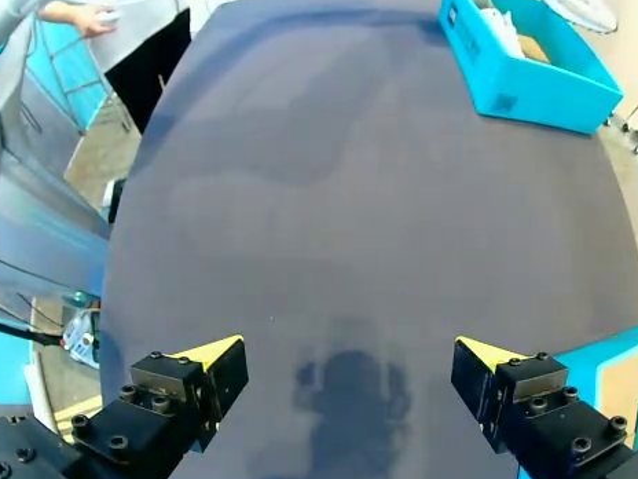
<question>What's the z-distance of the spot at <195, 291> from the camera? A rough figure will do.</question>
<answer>15 in.</answer>
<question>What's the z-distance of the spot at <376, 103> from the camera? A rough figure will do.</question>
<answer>17 in.</answer>
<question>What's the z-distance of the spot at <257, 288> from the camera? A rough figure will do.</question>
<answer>14 in.</answer>
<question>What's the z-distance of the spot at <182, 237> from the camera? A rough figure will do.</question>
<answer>16 in.</answer>
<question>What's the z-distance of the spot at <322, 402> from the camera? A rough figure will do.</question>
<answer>12 in.</answer>
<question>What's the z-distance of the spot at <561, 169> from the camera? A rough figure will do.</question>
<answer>14 in.</answer>
